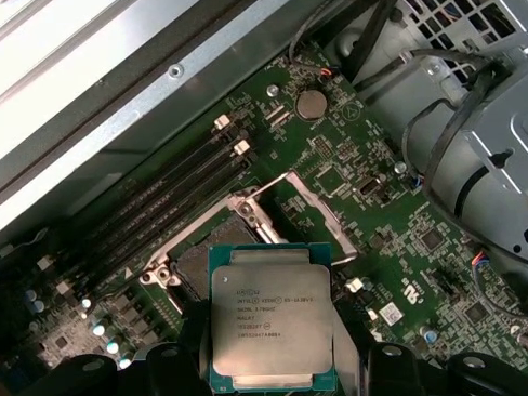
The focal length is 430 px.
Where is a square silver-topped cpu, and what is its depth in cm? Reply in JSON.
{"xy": [272, 308], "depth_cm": 14.5}
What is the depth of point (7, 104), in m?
0.308
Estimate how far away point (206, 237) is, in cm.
28.9
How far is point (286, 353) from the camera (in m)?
0.144
